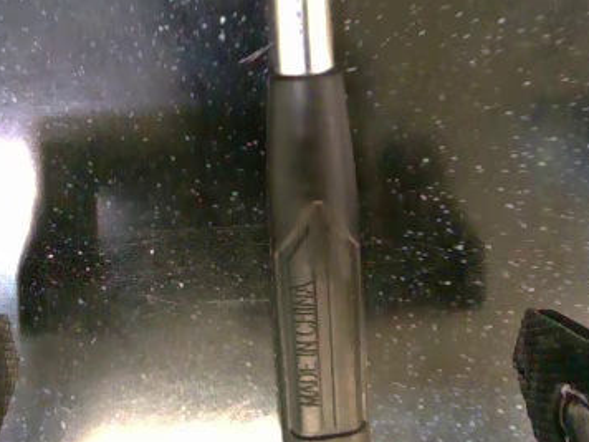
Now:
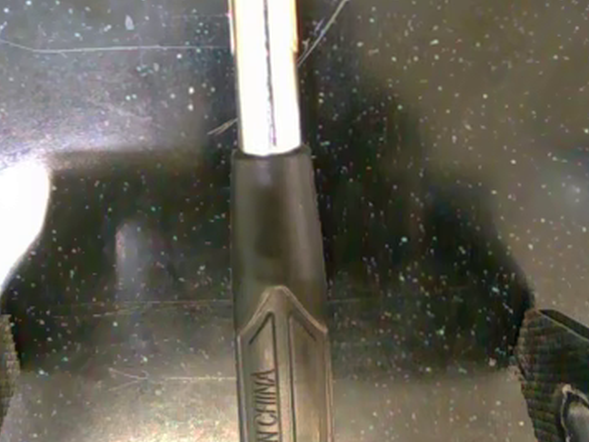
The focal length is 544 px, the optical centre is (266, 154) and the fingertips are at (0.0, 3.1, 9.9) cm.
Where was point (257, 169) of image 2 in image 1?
[294, 90]
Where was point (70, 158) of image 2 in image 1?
[105, 89]
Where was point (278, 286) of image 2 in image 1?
[316, 202]
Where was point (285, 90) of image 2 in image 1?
[319, 11]
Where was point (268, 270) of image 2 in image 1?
[306, 187]
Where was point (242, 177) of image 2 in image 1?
[279, 98]
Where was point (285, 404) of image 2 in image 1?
[322, 315]
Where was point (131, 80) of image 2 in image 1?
[164, 11]
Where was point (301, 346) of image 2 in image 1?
[337, 260]
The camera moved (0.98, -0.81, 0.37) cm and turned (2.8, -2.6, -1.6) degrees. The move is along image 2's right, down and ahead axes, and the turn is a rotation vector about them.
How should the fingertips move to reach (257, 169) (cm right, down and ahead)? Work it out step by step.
Same point in image 1: (294, 90)
Lens distortion: small
Without the rotation = (294, 90) rotated by (-2.8, 2.6, 1.6) degrees = (320, 118)
Shift in x = 320 − 257 = 63 px
Pixels from centre = 320 − 266 = 54 px
Depth = (focal length × move right − pixels from centre × move ahead) ÷ shift = (544 × 0.98 − 54 × 0.37) ÷ 63 = (533.12 − 19.98) ÷ 63 = 513.14 ÷ 63 = 8.1 cm
Right of the camera = (x − centre x) × depth ÷ focal length = (257 − 266) × 8.1 ÷ 544 = -0.1 cm
Down from the camera = (y − centre y) × depth ÷ focal length = (169 − 154) × 8.1 ÷ 544 = 0.2 cm
From the fingertips = (right, down, depth) − fingertips = (-0.1, 0.2, 8.1) − (0.0, 3.1, 9.9) = (-0.1, -2.9, -1.8) cm
Would closing now pinch that exact spot? no
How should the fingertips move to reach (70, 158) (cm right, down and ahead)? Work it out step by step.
Same point in image 1: (105, 89)
Lens distortion: small
Without the rotation = (105, 89) rotated by (-2.8, 2.6, 1.6) degrees = (134, 112)
Shift in x = 134 − 70 = 64 px
Pixels from centre = 134 − 266 = -132 px
Depth = (focal length × move right − pixels from centre × move ahead) ÷ shift = (544 × 0.98 − (-132) × 0.37) ÷ 64 = (533.12 − (-48.84)) ÷ 64 = 581.96 ÷ 64 = 9.1 cm
Right of the camera = (x − centre x) × depth ÷ focal length = (70 − 266) × 9.1 ÷ 544 = -3.3 cm
Down from the camera = (y − centre y) × depth ÷ focal length = (158 − 154) × 9.1 ÷ 544 = 0.1 cm
From the fingertips = (right, down, depth) − fingertips = (-3.3, 0.1, 9.1) − (0.0, 3.1, 9.9) = (-3.3, -3.0, -0.8) cm
Would closing now pinch that exact spot? no
